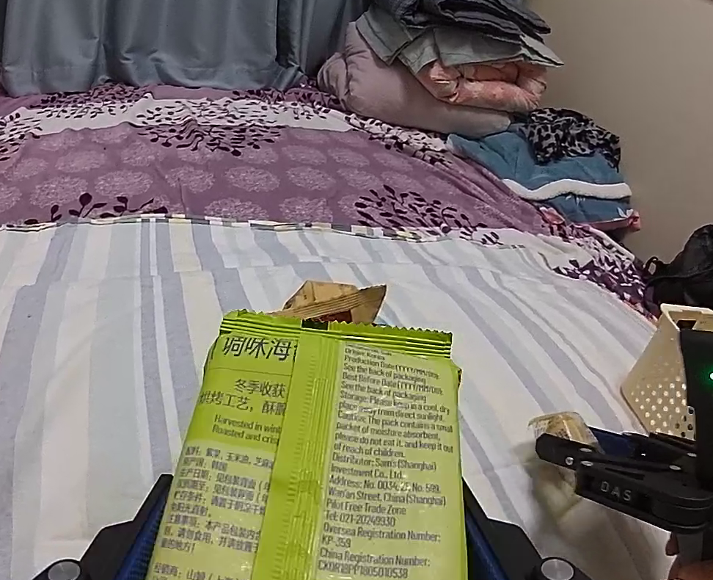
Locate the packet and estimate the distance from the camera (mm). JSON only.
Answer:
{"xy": [557, 429], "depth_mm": 302}

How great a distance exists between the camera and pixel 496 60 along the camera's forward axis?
121.3 centimetres

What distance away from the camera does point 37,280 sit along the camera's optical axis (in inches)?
15.46

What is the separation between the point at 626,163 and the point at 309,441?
1.549 metres

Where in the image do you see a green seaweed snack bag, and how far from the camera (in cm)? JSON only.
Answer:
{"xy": [312, 547], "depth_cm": 7.4}

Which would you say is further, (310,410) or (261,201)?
(261,201)

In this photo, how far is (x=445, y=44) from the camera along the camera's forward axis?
45.82 inches

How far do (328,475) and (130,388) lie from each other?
238 mm

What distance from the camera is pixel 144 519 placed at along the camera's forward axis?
77 millimetres

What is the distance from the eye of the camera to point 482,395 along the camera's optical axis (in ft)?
1.170

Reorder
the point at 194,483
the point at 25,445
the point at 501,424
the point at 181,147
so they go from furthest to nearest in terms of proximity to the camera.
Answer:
the point at 181,147, the point at 501,424, the point at 25,445, the point at 194,483

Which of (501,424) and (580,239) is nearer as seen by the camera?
(501,424)

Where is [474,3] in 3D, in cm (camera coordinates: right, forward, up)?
(35.3, 107.7, 83.3)

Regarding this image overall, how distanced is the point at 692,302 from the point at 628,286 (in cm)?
17.6

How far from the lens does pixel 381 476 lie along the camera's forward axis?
8.7 cm

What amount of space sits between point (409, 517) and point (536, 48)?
1512 millimetres

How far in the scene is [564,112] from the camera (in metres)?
1.285

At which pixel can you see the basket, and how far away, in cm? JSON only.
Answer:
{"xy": [664, 386], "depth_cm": 36.2}

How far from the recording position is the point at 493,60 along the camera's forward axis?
47.76 inches

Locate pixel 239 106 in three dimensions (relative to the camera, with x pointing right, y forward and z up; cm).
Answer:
(-30.1, 113.6, 51.2)
